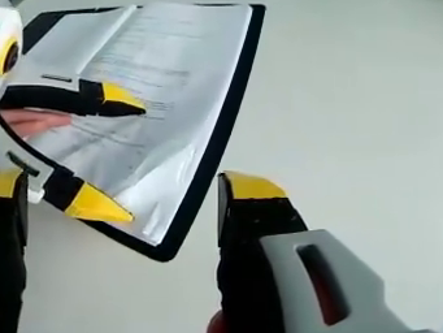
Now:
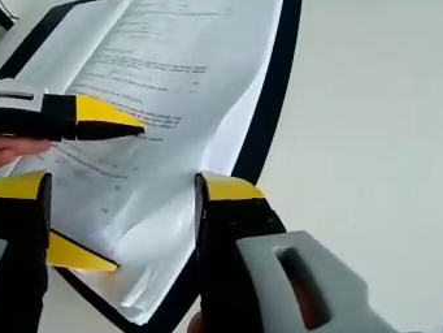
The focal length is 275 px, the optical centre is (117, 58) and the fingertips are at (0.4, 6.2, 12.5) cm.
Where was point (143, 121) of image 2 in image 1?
[144, 105]
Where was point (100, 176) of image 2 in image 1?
[112, 143]
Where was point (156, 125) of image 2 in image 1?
[154, 108]
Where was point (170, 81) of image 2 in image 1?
[164, 80]
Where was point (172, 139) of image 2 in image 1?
[168, 119]
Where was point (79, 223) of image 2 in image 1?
[101, 176]
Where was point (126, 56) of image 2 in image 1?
[126, 60]
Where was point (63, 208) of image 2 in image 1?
[82, 168]
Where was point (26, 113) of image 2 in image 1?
[67, 92]
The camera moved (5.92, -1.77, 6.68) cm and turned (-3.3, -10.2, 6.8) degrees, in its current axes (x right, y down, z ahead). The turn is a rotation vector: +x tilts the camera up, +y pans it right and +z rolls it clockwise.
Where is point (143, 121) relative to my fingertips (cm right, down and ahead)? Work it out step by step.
In image 1: (144, 105)
Lens distortion: small
Without the rotation = (144, 105) rotated by (3.3, 10.2, -6.8) degrees = (199, 84)
Parallax in x = 199 − 143 = 56 px
Pixels from centre = 199 − 117 = 82 px
Depth = (focal length × move right − pixels from centre × move ahead) / parallax = (275 × 5.92 − 82 × 6.68) / 56 = (1628 − 547.76) / 56 = 1080.24 / 56 = 19.3 cm
Right of the camera ≈ 1.9 cm
Down from the camera ≈ 4.6 cm
Offset = (right, down, depth) − fingertips = (1.9, 4.6, 19.3) − (0.4, 6.2, 12.5) = (1.5, -1.6, 6.8) cm
Between the fingers? no
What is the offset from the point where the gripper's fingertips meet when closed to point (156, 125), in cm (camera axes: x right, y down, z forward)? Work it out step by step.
In image 1: (154, 108)
Lens distortion: small
Without the rotation = (154, 108) rotated by (3.3, 10.2, -6.8) degrees = (210, 86)
Parallax in x = 210 − 156 = 54 px
Pixels from centre = 210 − 117 = 93 px
Depth = (focal length × move right − pixels from centre × move ahead) / parallax = (275 × 5.92 − 93 × 6.68) / 54 = (1628 − 621.24) / 54 = 1006.76 / 54 = 18.6 cm
Right of the camera ≈ 2.8 cm
Down from the camera ≈ 4.7 cm
Offset = (right, down, depth) − fingertips = (2.8, 4.7, 18.6) − (0.4, 6.2, 12.5) = (2.4, -1.5, 6.1) cm
Between the fingers? no
